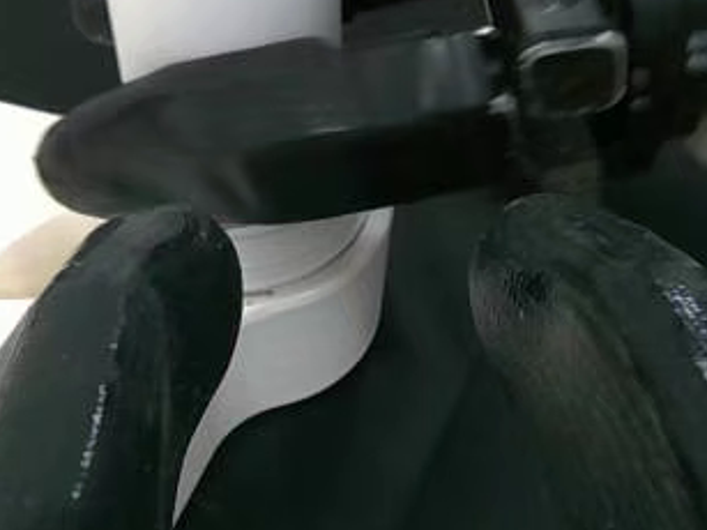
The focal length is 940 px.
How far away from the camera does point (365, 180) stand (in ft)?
0.39

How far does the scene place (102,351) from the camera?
6.8 centimetres

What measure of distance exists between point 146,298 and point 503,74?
6.0 centimetres

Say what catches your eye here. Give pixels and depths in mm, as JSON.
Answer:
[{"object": "socket collar", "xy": [302, 291], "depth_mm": 154}]

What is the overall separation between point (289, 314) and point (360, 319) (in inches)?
0.82

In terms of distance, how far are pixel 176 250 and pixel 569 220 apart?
3.9 centimetres

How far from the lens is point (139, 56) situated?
0.14 meters

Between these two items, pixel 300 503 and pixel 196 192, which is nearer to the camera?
pixel 196 192

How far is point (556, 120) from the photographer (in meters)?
0.12

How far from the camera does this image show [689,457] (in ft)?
0.21

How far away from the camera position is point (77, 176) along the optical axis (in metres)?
0.13

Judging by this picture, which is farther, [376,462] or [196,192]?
[376,462]

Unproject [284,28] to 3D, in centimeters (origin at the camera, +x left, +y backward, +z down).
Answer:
(1.0, -13.2, -3.4)

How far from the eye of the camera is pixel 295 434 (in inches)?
6.95

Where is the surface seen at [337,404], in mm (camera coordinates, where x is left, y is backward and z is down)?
(3, -181, 26)

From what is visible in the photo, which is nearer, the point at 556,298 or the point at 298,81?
the point at 556,298

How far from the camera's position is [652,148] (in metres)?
0.14
